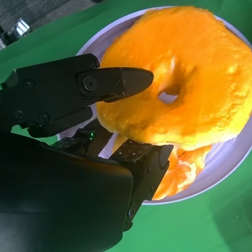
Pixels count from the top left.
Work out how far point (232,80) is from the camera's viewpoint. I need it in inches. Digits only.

4.5

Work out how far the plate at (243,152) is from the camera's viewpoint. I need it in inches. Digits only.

8.2

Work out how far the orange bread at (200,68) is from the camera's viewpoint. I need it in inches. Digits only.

4.4

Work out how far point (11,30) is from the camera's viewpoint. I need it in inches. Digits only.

28.3

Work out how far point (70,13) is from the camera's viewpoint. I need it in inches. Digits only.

28.2

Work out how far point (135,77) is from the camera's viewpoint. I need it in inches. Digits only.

3.8

